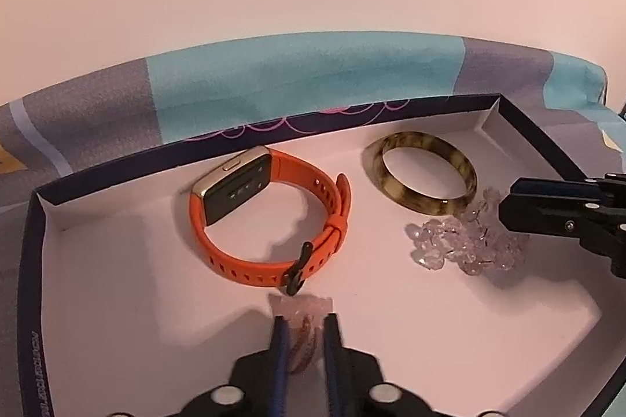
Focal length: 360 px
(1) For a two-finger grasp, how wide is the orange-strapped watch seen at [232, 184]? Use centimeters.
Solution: 6.6
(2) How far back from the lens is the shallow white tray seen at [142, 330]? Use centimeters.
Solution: 12.7
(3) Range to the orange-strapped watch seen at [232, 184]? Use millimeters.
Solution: 154
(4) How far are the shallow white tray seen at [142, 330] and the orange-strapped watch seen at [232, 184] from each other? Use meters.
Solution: 0.074
